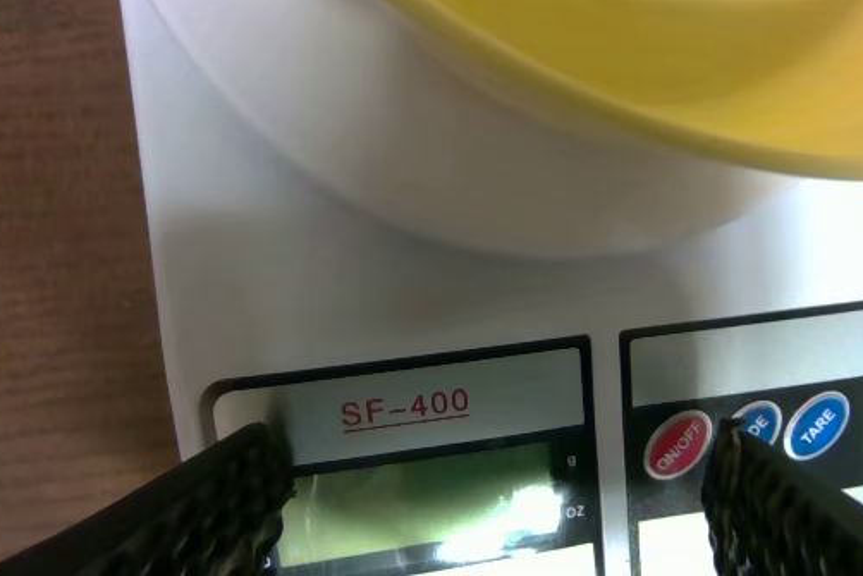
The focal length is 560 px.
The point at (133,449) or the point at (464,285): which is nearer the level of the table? The point at (133,449)
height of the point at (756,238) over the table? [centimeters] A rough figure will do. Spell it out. Two centimetres
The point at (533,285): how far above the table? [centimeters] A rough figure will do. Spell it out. Two centimetres
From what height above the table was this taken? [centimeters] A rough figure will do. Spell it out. Twelve centimetres
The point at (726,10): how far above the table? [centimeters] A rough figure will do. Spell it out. Four centimetres
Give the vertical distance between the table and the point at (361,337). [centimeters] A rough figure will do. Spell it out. Two centimetres
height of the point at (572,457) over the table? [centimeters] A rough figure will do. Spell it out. Two centimetres
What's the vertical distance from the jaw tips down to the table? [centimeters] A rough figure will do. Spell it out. Three centimetres
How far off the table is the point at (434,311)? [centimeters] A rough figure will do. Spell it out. Two centimetres
